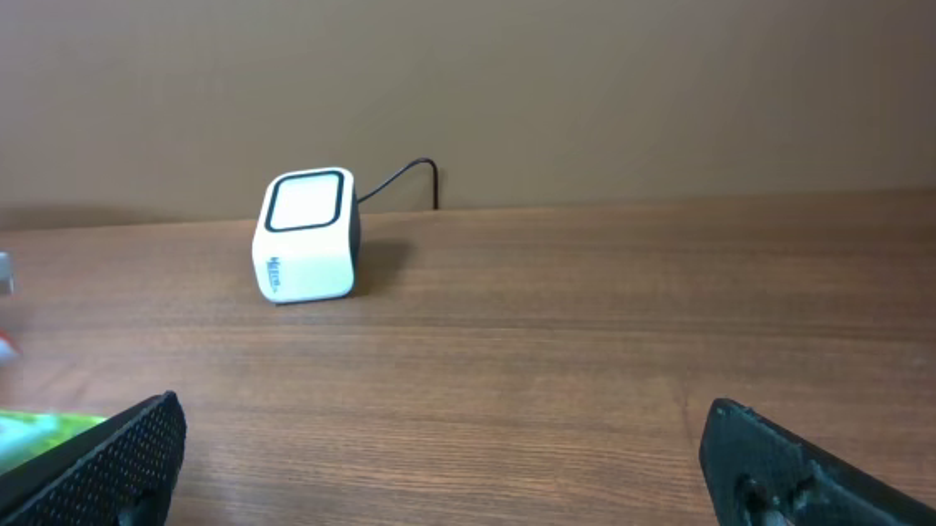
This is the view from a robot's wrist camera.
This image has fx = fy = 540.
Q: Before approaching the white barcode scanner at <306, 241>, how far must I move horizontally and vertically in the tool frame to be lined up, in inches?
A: Left: 4.9 inches and down: 5.5 inches
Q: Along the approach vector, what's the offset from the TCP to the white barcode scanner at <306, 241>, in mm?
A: 358 millimeters
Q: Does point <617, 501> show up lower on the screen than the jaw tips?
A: Yes
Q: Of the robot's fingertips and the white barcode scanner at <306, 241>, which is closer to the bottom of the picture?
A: The robot's fingertips
